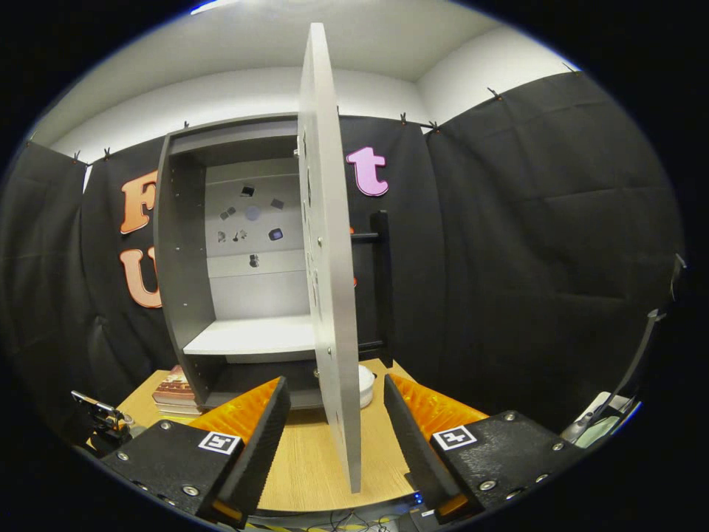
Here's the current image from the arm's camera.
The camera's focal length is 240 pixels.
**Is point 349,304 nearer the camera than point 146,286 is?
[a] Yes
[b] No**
[a]

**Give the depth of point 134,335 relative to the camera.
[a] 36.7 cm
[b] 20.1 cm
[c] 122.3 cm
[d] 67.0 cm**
[d]

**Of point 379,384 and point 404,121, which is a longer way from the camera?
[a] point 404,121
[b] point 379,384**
[a]

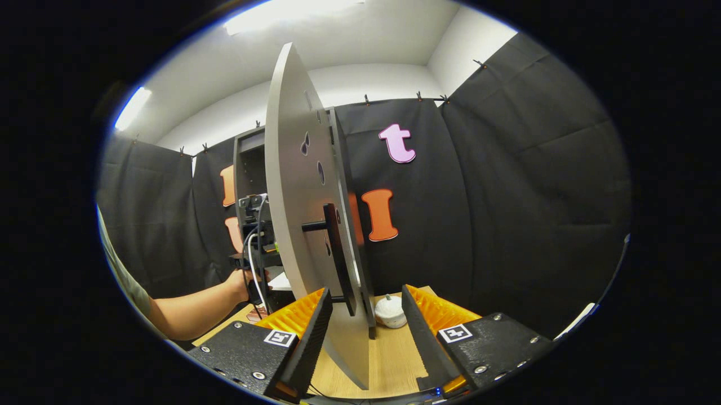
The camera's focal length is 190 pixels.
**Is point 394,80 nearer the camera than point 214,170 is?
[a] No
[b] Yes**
[a]

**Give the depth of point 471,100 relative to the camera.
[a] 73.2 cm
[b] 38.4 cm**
[a]

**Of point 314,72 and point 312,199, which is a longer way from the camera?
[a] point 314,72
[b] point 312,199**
[a]

